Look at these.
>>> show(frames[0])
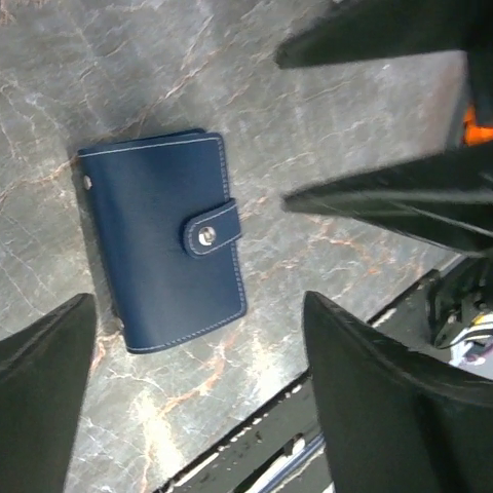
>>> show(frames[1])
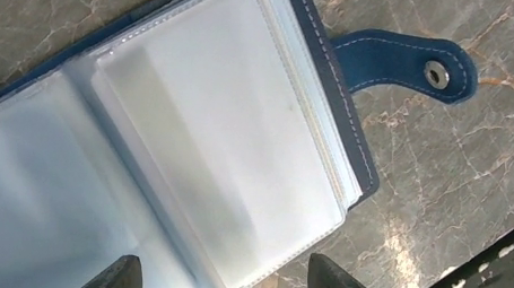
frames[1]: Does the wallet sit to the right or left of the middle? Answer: left
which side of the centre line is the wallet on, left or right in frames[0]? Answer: left
